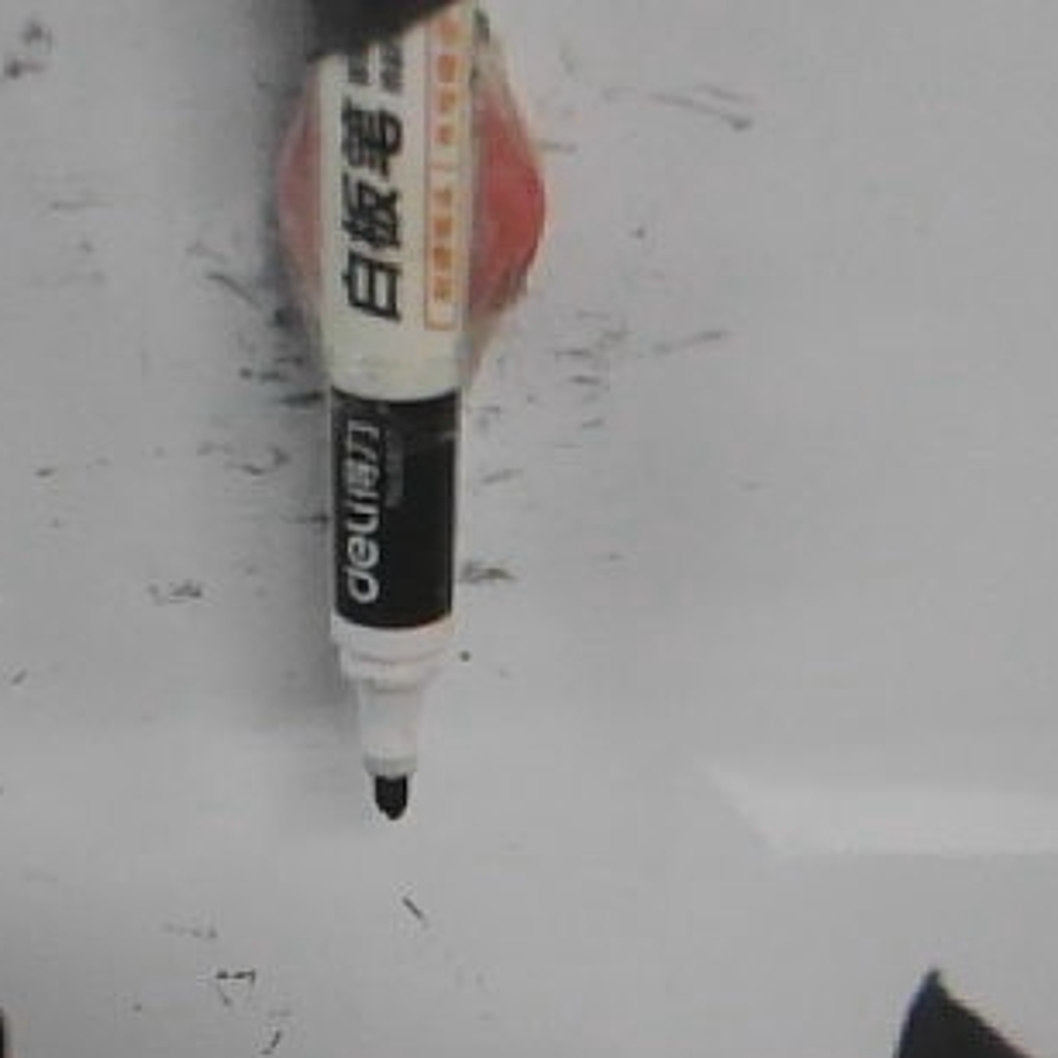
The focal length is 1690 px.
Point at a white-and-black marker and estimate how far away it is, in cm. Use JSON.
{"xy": [398, 187], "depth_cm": 16.0}
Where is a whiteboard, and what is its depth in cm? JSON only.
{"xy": [1018, 484], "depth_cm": 20.4}
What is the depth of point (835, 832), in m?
0.23
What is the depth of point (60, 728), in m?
0.22
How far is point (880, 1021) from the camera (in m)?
0.25
